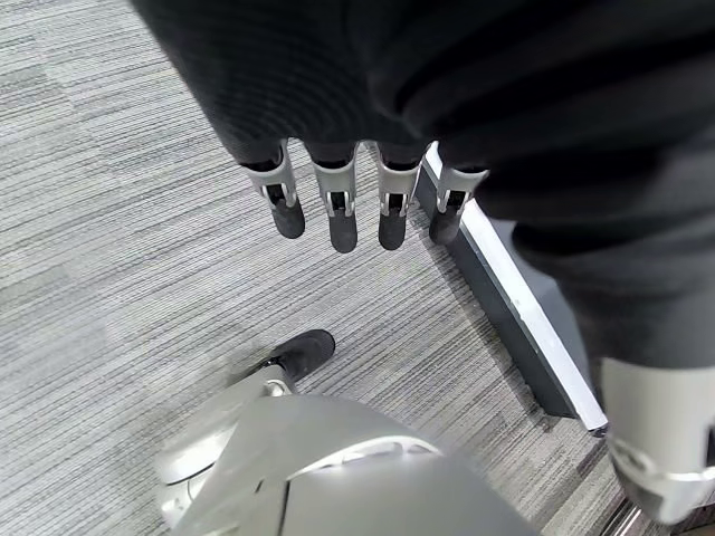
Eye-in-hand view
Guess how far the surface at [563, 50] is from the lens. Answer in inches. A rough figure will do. Roughly 2 in.
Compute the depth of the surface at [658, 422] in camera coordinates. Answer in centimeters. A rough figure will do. Depth: 7 cm.
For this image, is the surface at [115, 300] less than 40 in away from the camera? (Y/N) Y
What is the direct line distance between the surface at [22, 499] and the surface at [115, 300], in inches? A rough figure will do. Roughly 10 in.
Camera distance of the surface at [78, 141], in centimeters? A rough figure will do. Roughly 50 cm.
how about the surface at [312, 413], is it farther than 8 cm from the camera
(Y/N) Y
